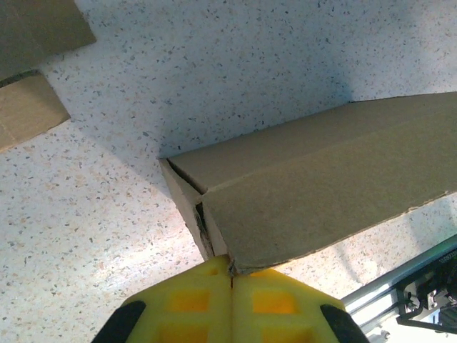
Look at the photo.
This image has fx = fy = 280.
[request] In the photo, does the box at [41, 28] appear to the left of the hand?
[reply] Yes.
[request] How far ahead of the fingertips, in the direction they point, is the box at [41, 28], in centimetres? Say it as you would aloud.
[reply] Thirteen centimetres.
